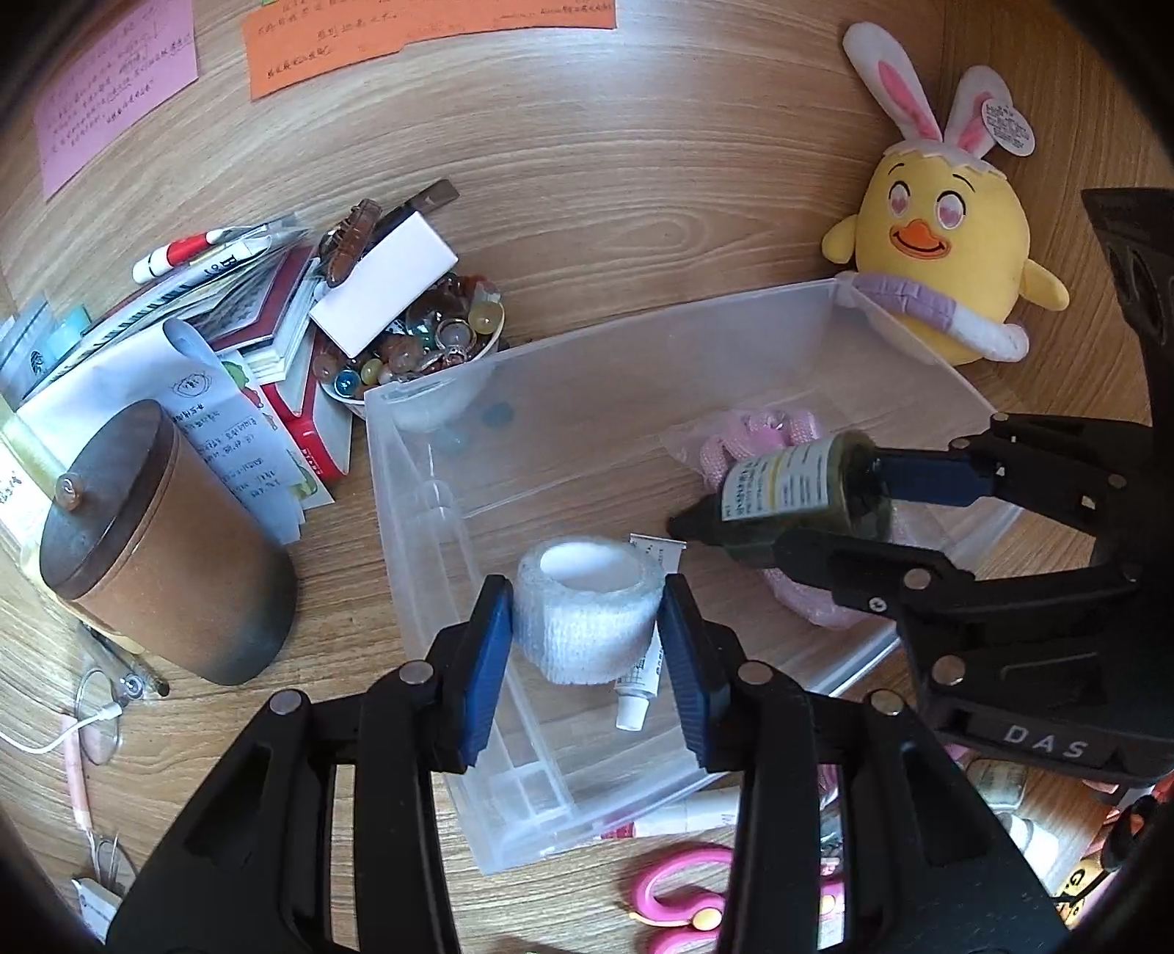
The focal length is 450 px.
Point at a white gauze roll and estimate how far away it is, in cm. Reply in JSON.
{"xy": [585, 594], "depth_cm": 9.8}
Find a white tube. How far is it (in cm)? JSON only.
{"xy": [637, 687], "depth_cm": 14.4}
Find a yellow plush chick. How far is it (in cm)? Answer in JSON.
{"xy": [939, 236], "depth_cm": 20.1}
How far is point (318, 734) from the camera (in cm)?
6.2
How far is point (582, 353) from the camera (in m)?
0.185
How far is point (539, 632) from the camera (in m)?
0.099
